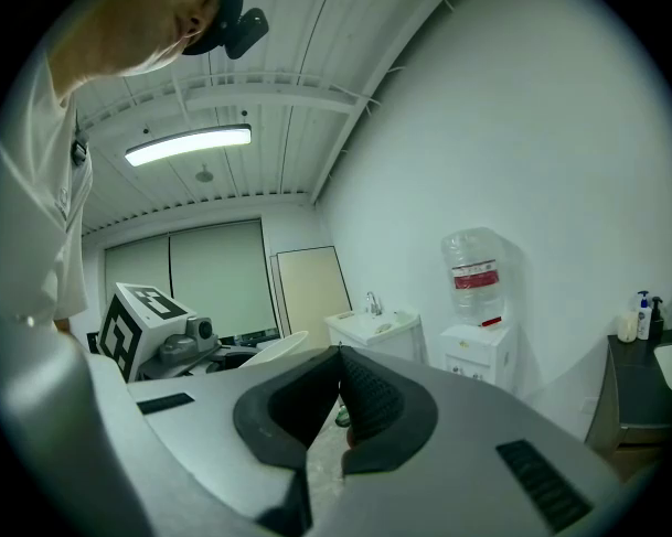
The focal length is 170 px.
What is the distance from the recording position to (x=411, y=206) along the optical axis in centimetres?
109.7

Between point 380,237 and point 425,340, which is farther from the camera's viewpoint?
point 380,237

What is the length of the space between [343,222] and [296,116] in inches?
52.35

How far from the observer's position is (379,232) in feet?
4.89

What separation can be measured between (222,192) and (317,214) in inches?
63.74

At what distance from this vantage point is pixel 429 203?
947mm

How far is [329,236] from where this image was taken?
8.649 feet

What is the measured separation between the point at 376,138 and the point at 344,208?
92.9 centimetres

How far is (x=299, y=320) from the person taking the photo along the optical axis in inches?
81.02

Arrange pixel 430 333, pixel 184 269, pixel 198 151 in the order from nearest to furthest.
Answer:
pixel 430 333 < pixel 198 151 < pixel 184 269

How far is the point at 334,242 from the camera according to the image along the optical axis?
248.0 centimetres

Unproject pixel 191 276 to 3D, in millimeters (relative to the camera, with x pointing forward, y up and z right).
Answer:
(2223, -141, -2350)

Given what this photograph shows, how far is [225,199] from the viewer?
2.35 meters

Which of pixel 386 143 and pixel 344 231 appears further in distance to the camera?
pixel 344 231

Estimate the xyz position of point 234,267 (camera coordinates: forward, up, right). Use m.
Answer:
(2.471, 0.010, -1.648)

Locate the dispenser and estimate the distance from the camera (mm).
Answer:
[476, 318], 590 mm

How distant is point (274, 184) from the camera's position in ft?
7.82

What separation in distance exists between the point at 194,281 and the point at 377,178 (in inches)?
117.39
